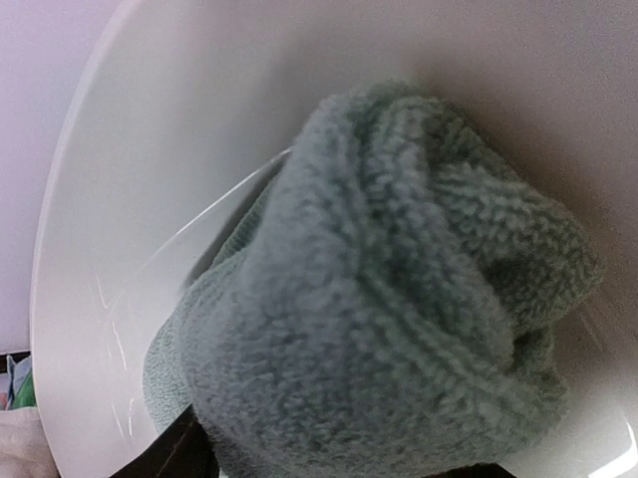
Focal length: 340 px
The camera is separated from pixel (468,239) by 3 inches.
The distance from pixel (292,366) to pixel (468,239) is 2 inches.
